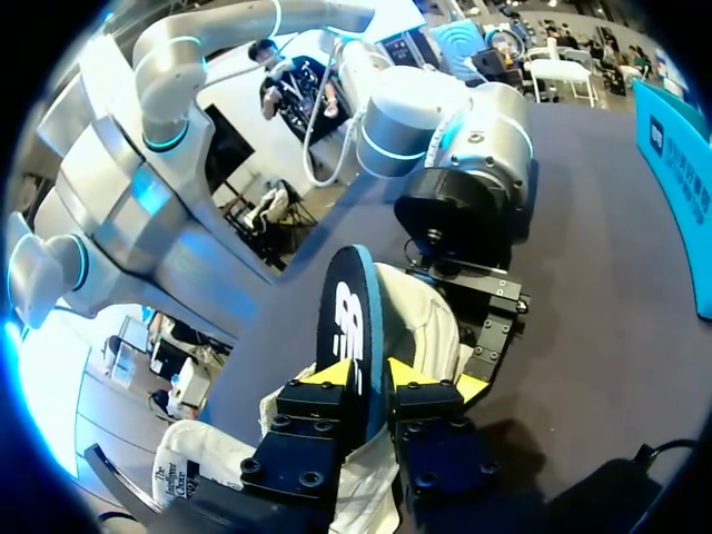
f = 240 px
Work out how far the spot at (322, 104) is from the camera's viewpoint.
1. 120.9 cm
2. 244.7 cm
Answer: 1
Work out how far the spot at (278, 286) is from the camera's viewpoint.
1. 41.1 cm
2. 11.5 cm
3. 21.8 cm
4. 6.1 cm
Answer: 1
Work out how far the spot at (406, 375) is from the camera's viewpoint.
1. 18.1 cm
2. 9.4 cm
3. 67.0 cm
4. 34.9 cm
Answer: 2
Work out how far the spot at (539, 119) is from the camera's viewpoint.
1. 33.8 cm
2. 16.4 cm
Answer: 1
Work out how far the spot at (244, 240) is from the camera's viewpoint.
1. 311.5 cm
2. 109.0 cm
3. 64.5 cm
4. 184.3 cm
Answer: 4
Work out how far the spot at (225, 210) is from the camera's viewpoint.
1. 93.0 cm
2. 62.1 cm
3. 139.2 cm
Answer: 1
Distance of the spot at (394, 128) from the lens?
1. 48.3 cm
2. 11.1 cm
3. 23.2 cm
4. 100.9 cm
Answer: 3
